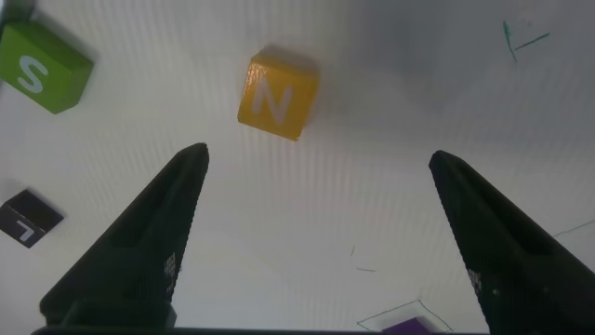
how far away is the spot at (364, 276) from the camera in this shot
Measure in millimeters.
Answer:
199
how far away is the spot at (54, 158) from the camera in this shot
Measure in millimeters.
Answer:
180
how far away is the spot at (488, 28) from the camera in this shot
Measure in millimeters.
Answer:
117
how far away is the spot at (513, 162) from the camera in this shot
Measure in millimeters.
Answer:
144
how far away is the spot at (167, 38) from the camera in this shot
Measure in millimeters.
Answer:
134
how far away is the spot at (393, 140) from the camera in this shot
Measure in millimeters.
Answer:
147
